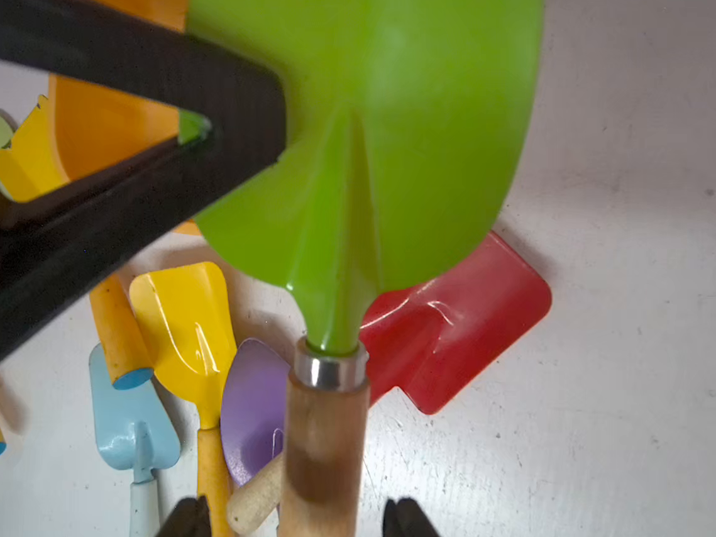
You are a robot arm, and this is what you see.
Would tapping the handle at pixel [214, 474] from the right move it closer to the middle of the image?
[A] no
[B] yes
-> A
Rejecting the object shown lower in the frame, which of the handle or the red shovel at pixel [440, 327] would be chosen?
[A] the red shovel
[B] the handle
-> A
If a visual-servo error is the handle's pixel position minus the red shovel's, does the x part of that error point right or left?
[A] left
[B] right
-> A
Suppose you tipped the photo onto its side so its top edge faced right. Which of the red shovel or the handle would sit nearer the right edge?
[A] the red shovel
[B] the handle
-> A
